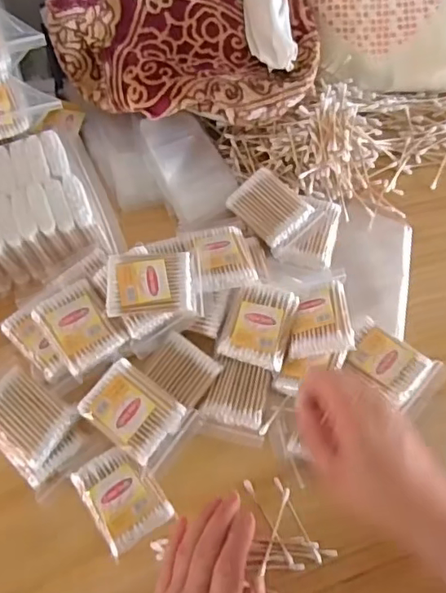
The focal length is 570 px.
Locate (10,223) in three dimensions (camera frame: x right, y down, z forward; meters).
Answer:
(-0.192, -0.066, 0.505)

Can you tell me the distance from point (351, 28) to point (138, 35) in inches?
9.10

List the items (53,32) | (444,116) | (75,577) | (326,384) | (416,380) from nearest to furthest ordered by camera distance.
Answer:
(326,384), (75,577), (416,380), (53,32), (444,116)

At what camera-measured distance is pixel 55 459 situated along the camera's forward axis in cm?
48.3

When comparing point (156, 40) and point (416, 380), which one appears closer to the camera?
point (416, 380)

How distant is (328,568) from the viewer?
0.46 metres

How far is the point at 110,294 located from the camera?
1.622ft

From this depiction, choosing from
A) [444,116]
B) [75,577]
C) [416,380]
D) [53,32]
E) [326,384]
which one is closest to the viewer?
[326,384]

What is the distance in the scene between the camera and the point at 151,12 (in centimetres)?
57.8

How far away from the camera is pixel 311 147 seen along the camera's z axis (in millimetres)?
600

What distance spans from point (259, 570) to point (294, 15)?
0.54 metres

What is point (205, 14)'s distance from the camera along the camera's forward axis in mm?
587

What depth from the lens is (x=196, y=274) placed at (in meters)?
0.51

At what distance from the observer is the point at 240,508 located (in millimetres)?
446

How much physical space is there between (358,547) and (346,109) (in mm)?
425

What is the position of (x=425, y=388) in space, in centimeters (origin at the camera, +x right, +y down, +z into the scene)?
(17.8, 8.0, 50.7)

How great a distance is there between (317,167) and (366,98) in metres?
0.12

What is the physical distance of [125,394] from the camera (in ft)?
1.58

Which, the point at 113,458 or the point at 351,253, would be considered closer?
the point at 113,458

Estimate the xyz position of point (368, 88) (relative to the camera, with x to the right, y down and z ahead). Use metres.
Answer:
(0.166, -0.239, 0.644)

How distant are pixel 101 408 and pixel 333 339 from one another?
20.9 cm

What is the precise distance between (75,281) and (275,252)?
197 millimetres
